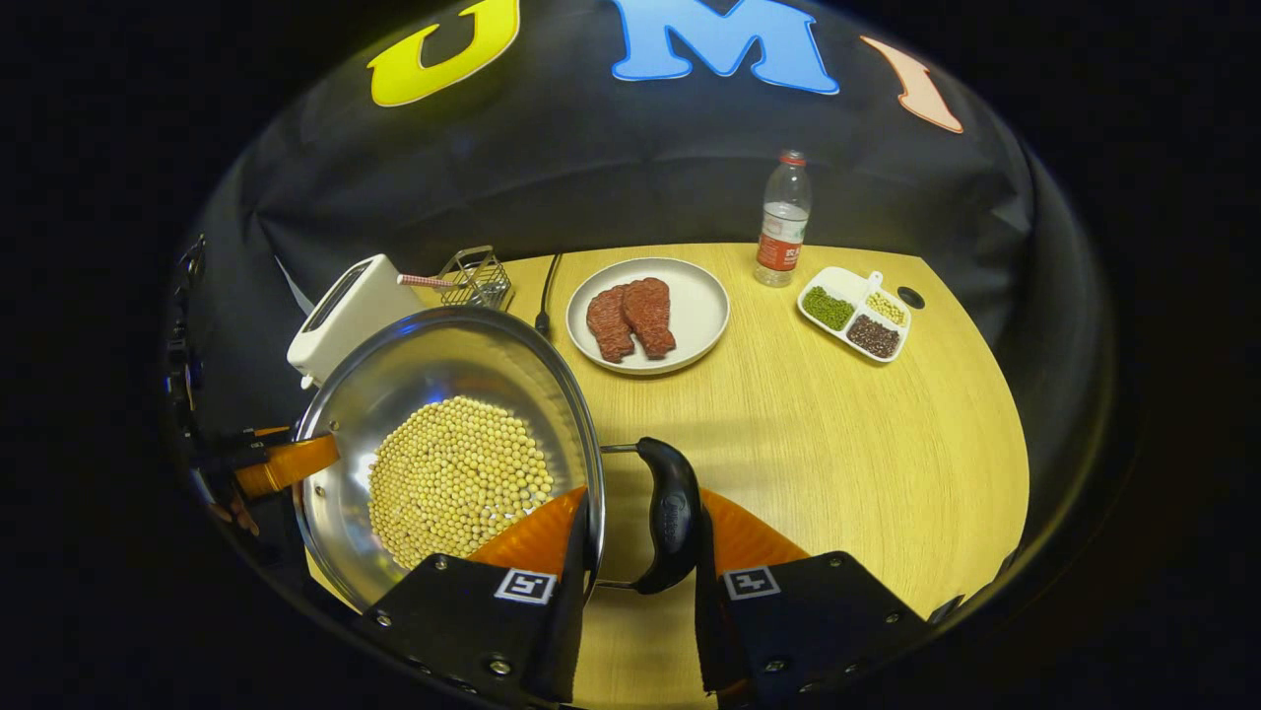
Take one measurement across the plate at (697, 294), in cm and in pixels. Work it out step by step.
Physical size ≈ 20.7 cm
Opposite edges: (566, 316), (728, 316)
Size in the image = 728 - 566 = 162 px
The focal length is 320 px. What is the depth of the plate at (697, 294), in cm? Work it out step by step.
Depth = focal length × physical size / size in the image = 320 × 20.7 / 162 = 40.9 cm
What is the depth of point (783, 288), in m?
0.41
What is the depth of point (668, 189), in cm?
43.1
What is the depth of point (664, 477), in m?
0.12
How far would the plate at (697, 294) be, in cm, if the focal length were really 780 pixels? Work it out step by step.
Depth = focal length × physical size / size in the image = 780 × 20.7 / 162 = 99.7 cm
